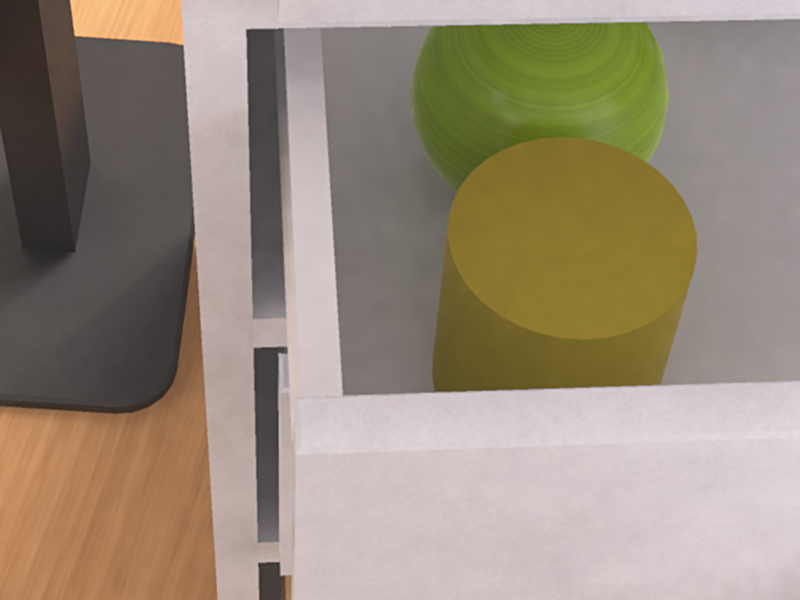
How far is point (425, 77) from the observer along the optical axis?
484 millimetres

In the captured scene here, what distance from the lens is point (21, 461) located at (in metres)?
0.891

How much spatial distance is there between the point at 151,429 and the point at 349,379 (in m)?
0.435

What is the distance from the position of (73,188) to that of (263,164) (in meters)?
0.421

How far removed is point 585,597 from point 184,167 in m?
0.597

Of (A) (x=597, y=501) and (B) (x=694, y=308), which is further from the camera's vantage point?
(B) (x=694, y=308)

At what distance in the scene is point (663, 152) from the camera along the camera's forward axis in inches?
20.77

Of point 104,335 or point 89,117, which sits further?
point 89,117

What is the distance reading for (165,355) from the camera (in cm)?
91.5

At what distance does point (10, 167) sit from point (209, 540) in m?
0.189

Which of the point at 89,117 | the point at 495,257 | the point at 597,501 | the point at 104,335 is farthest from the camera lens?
the point at 89,117

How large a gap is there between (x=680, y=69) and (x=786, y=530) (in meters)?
0.187

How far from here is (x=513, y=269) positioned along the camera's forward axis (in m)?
0.434

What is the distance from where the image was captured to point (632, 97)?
1.555 ft

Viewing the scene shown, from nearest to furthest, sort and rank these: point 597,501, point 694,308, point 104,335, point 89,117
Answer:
point 597,501 → point 694,308 → point 104,335 → point 89,117

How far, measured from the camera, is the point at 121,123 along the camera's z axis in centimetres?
99.1

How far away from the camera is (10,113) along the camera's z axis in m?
0.862

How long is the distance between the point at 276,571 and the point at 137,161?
1.043ft

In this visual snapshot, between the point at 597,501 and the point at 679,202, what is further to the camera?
the point at 679,202

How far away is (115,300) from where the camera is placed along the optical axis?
0.931m

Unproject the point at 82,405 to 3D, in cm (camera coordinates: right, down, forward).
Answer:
(-14.3, 4.8, 90.0)

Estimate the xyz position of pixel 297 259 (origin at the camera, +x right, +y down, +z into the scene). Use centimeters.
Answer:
(-2.1, -0.8, 40.1)

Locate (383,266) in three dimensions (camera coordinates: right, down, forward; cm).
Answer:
(-0.4, -0.8, 50.2)
